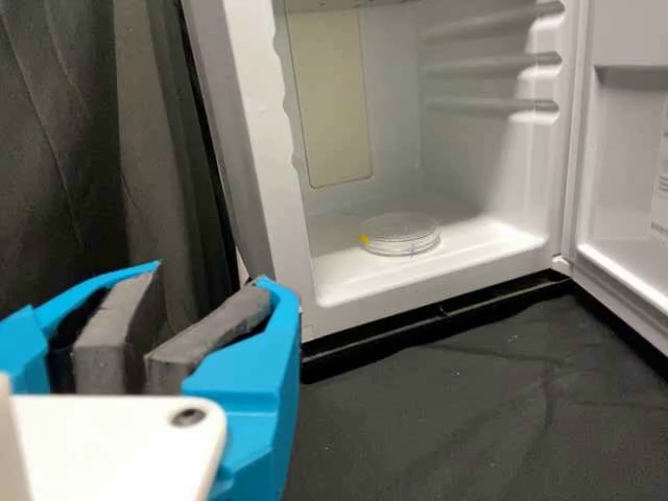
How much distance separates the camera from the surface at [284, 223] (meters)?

About 0.33 meters.

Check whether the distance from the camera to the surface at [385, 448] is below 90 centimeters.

yes

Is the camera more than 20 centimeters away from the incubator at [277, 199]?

yes

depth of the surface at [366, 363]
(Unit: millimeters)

About 423 millimeters from the camera.

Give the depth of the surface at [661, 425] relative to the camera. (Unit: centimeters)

33 centimeters from the camera.

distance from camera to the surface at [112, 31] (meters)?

Maybe 0.56 meters.

